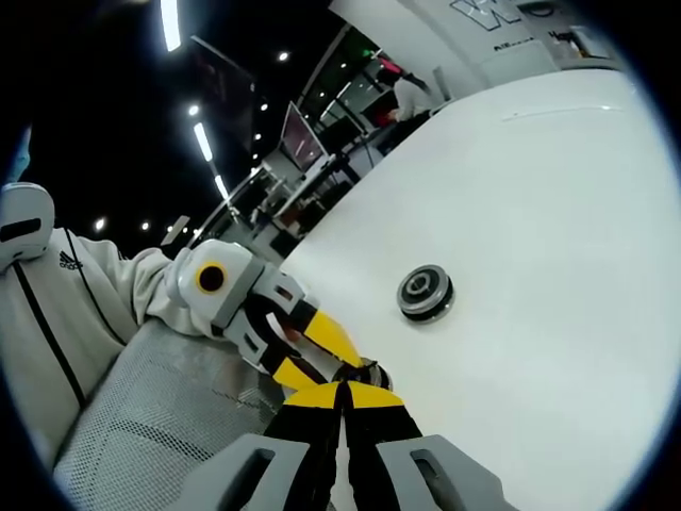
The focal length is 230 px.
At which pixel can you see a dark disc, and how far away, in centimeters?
(427, 292), 14.5 centimeters

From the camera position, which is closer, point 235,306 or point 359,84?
point 235,306

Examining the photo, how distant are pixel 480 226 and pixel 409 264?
0.263ft

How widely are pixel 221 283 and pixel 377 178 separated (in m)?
0.492

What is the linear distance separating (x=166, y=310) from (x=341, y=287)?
25.5cm

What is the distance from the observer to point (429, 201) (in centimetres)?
27.5

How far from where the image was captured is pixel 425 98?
4.951 feet

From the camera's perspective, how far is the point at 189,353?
0.753ft

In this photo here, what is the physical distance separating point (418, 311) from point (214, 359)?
262 mm

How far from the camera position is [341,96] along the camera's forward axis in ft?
10.498

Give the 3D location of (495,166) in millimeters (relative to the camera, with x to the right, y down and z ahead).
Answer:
(193, -131, 216)

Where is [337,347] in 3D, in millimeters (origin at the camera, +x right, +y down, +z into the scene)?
(-4, 51, 141)

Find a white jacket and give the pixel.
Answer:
[65,310]

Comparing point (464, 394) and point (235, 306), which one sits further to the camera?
point (235, 306)

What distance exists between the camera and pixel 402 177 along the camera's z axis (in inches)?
16.45

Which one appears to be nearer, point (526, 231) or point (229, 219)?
point (526, 231)

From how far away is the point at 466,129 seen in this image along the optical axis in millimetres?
383

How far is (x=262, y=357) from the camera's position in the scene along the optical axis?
159 mm

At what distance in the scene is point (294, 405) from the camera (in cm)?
7.4
